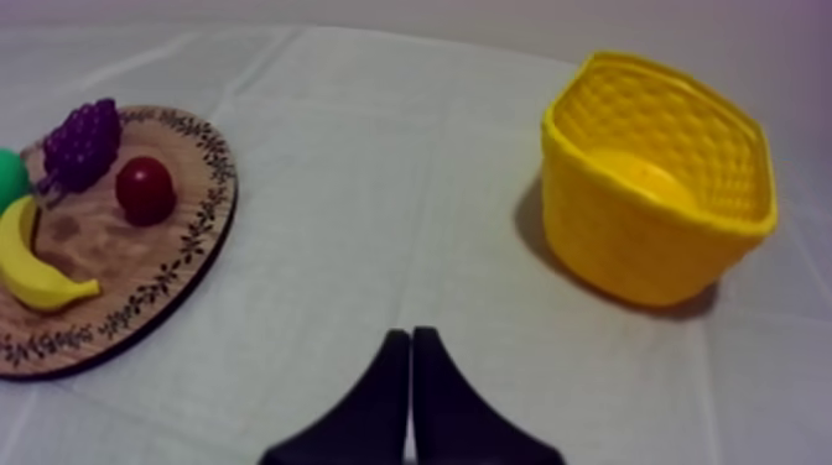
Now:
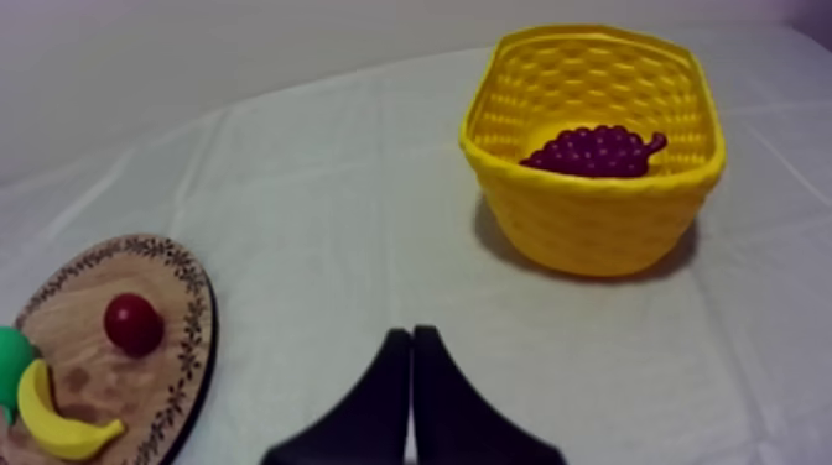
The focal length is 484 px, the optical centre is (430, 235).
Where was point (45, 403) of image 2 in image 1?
[24, 241]
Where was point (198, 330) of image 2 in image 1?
[212, 218]
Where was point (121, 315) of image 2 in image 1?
[138, 177]
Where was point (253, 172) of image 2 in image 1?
[310, 93]
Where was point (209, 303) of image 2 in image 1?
[231, 196]
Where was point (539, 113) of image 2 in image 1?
[602, 134]
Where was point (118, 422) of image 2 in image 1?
[95, 283]
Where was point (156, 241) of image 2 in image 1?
[194, 122]
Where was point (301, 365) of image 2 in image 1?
[308, 285]
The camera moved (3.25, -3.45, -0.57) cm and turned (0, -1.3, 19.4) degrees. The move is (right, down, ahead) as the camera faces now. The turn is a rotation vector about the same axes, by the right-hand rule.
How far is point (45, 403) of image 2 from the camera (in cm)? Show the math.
Match in image 1: (24, 241)
Lens distortion: too large to triangulate
Depth ≈ 29.7 cm
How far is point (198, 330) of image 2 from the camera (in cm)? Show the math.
Match in image 1: (212, 218)
Lens distortion: too large to triangulate
Depth ≈ 34.4 cm
